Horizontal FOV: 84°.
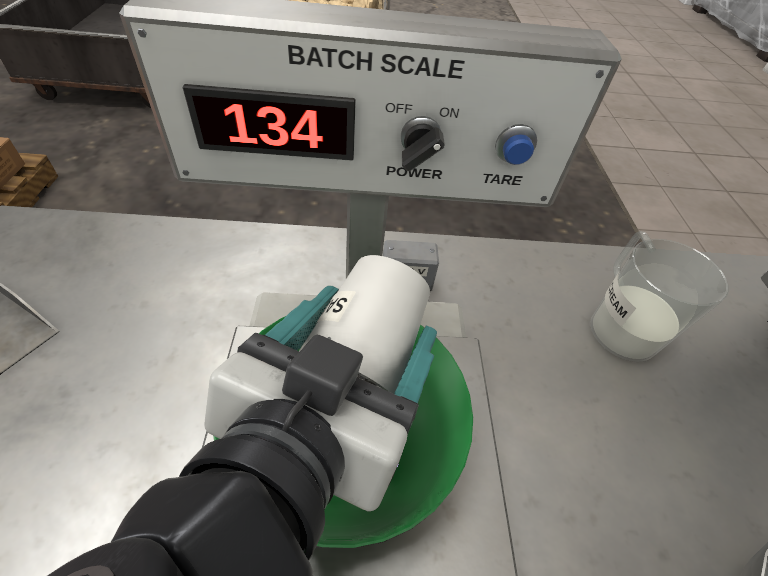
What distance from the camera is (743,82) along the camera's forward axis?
3.618 meters

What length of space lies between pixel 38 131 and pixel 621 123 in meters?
3.574

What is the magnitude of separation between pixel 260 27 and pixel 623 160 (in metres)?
2.879

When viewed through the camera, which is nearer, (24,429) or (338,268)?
(24,429)

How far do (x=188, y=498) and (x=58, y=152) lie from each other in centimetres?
273.5

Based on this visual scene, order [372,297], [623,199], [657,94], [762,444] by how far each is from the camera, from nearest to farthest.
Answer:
[372,297]
[762,444]
[623,199]
[657,94]

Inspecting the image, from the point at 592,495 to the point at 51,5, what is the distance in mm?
3724

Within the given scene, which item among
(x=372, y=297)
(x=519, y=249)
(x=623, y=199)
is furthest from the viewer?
(x=623, y=199)

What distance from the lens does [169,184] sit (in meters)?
2.133

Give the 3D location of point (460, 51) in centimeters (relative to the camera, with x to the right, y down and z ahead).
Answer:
(5.3, -16.5, 29.9)

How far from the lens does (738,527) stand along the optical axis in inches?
18.98

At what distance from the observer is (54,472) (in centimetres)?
46.2

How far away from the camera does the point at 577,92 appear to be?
32.0 cm

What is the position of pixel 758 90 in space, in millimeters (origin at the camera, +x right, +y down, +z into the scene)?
(3078, -1623, 3531)

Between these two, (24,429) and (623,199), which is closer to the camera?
(24,429)

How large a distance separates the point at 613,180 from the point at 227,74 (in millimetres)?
2646

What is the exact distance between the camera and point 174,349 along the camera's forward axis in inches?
22.44

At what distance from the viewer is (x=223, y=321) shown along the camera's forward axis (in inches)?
23.82

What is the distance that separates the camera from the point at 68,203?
6.512 ft

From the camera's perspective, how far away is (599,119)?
9.725 ft

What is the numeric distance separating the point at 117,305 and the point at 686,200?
279.6 centimetres

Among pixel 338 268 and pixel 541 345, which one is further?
pixel 338 268

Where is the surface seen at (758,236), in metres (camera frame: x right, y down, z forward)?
(1.961, -0.270, 2.249)
